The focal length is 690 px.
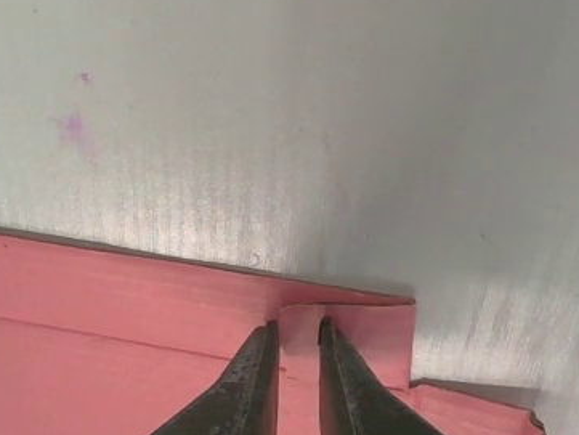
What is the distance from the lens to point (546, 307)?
0.454 feet

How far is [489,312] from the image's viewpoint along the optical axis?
14.1 cm

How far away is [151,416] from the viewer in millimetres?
169

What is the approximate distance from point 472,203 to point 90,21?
3.16 inches

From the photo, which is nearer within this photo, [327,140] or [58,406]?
[327,140]

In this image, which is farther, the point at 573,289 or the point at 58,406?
the point at 58,406

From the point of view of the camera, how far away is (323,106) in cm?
13.1

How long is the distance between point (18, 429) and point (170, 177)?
0.282ft

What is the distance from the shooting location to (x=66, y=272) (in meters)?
0.156

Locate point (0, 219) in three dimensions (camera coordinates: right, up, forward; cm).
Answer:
(-6.4, -0.1, 15.6)

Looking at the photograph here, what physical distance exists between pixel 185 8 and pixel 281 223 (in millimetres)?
45

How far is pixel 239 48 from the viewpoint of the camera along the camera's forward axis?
0.130m

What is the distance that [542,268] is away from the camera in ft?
0.443

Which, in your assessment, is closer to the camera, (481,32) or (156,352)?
(481,32)

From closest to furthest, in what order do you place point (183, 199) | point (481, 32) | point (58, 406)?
point (481, 32) < point (183, 199) < point (58, 406)

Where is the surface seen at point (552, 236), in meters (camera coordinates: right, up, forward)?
(0.051, -0.004, 0.132)

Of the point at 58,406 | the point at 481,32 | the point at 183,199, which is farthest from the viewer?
the point at 58,406

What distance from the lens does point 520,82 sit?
122mm

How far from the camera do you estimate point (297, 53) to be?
128 mm

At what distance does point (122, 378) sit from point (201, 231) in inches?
1.79

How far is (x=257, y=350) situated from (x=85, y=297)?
0.054 metres

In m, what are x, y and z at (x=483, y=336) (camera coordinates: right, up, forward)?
(0.041, -0.025, 0.144)
